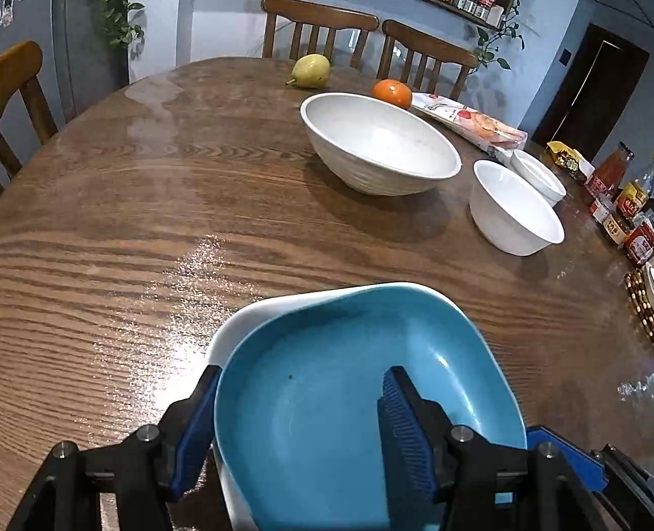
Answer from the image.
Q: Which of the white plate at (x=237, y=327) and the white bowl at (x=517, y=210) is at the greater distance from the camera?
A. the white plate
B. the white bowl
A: B
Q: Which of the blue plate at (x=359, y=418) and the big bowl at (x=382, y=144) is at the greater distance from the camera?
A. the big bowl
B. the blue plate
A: A
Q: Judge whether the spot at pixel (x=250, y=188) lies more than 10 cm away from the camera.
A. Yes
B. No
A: A
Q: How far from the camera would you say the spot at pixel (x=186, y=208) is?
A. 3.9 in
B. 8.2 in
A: B
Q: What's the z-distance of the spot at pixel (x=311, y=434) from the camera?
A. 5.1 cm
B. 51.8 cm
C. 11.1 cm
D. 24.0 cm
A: C
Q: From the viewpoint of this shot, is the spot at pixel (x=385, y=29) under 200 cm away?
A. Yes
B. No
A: A
